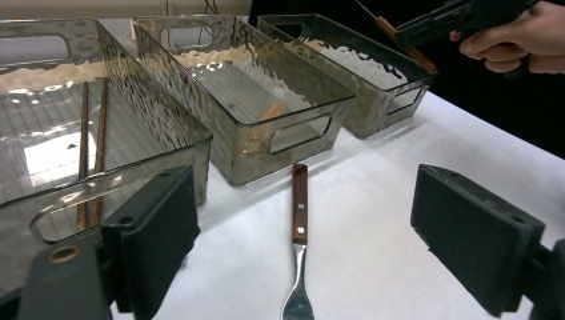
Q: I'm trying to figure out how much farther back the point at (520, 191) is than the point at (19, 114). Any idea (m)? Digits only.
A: 0.076
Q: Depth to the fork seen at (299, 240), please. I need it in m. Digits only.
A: 0.246
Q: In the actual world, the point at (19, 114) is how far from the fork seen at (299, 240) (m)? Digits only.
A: 0.319
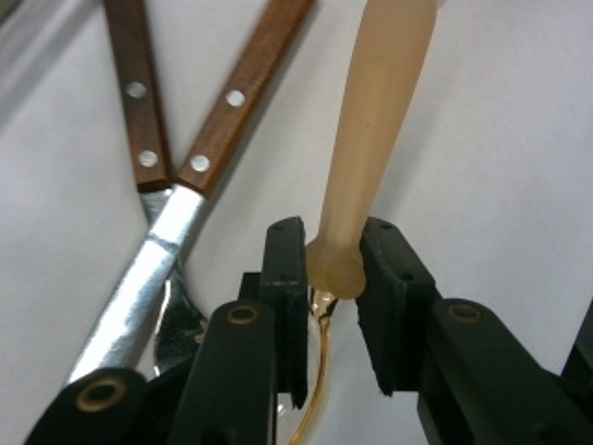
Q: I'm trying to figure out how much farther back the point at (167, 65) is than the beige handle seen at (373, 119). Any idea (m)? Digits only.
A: 0.077
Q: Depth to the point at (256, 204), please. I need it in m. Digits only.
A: 0.151
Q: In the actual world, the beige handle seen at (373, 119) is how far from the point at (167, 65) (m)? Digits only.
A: 0.110
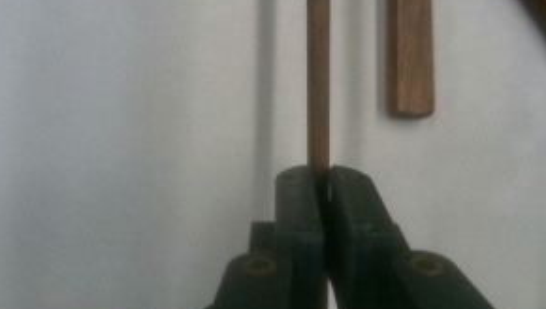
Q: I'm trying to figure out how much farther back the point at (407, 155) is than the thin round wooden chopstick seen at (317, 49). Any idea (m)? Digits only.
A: 0.054
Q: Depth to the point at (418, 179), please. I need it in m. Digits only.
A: 0.149
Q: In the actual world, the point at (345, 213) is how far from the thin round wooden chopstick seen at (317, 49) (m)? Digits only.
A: 0.039
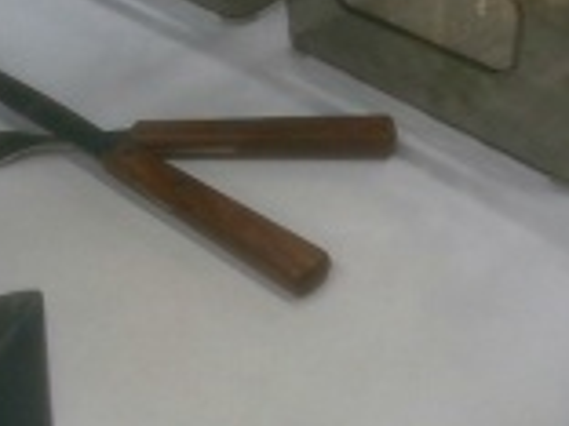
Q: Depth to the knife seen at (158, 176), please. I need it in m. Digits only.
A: 0.276
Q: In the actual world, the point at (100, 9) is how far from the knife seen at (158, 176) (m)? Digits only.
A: 0.156
